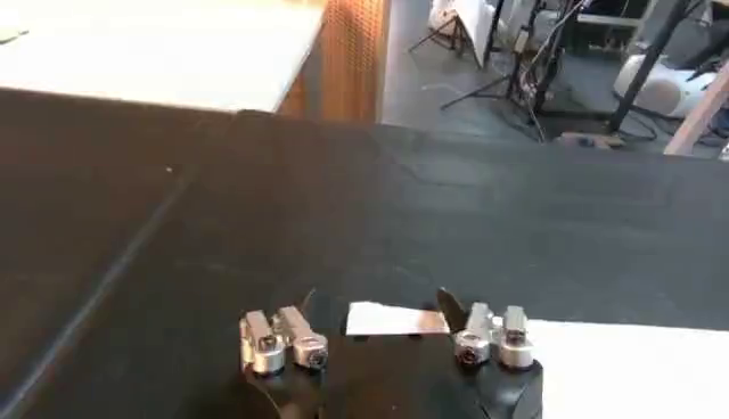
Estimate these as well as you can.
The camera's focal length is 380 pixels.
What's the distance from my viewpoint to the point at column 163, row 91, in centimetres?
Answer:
43.6
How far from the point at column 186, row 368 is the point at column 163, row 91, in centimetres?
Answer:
35.4
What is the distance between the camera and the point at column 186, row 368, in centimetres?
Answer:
19.6
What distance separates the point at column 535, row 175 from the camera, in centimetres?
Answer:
34.6
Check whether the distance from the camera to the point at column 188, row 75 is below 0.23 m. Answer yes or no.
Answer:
no
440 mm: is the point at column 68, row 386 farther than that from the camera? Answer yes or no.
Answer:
no
